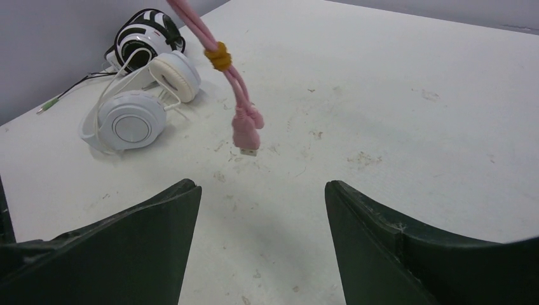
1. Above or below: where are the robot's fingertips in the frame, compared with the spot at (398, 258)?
above
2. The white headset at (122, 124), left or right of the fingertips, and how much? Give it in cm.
left: 18.9
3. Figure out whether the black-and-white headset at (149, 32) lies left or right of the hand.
left
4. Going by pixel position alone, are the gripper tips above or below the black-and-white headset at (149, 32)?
below
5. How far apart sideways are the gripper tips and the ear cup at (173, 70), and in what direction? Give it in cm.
left: 13.7
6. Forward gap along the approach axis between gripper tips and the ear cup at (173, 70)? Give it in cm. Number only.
27.5
